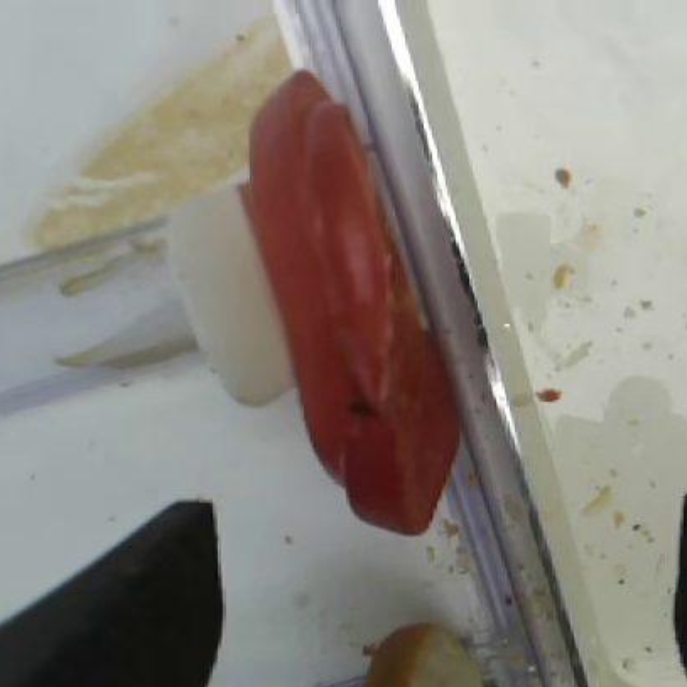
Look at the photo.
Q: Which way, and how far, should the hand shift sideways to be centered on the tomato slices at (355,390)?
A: left 1.7 cm
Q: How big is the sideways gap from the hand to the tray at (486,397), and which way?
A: right 1.1 cm
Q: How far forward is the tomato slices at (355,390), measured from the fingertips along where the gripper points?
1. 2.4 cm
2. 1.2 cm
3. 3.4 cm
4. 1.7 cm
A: 3. 3.4 cm
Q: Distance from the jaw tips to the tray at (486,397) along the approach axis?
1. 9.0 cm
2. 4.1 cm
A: 1. 9.0 cm
